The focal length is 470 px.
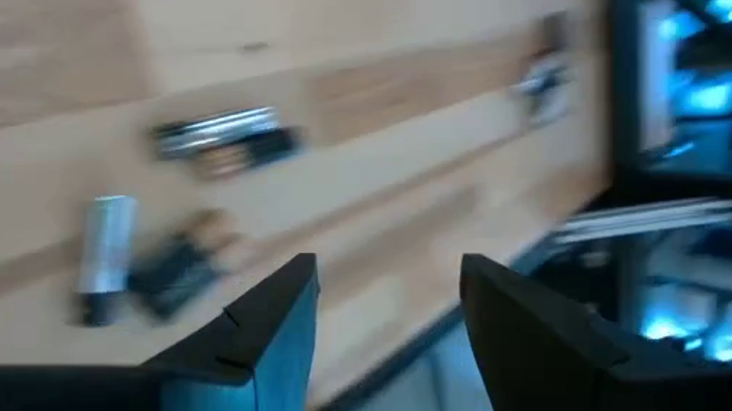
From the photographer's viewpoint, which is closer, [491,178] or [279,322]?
[279,322]

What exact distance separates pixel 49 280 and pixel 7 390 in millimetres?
161

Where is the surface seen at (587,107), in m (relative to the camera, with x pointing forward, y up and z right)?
(0.447, 0.093, 0.208)

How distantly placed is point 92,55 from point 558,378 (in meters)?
0.179

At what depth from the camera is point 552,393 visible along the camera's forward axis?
0.211 ft

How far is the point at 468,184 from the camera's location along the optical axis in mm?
337

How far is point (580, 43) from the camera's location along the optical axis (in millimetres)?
417

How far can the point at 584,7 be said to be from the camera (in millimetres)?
413

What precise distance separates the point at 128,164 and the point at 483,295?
15.1 centimetres

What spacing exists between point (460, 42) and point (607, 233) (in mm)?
292

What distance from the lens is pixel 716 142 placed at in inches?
19.35

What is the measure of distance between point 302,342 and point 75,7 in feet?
0.491

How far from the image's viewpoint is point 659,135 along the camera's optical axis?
525mm

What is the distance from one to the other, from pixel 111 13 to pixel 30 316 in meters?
0.116

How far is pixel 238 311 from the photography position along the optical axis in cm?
7.3

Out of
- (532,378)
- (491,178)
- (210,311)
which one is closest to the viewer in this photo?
(532,378)

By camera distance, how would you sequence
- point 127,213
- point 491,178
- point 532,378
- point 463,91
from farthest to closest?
point 491,178
point 463,91
point 127,213
point 532,378

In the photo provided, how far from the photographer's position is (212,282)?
212 mm

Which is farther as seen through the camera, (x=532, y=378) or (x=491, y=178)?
(x=491, y=178)

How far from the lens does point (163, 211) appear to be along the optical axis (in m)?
0.191

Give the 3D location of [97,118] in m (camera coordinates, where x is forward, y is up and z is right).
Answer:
(0.168, 0.033, -0.101)

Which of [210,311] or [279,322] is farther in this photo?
[210,311]

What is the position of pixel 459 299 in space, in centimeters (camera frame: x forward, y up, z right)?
(9.5, -1.9, 1.9)
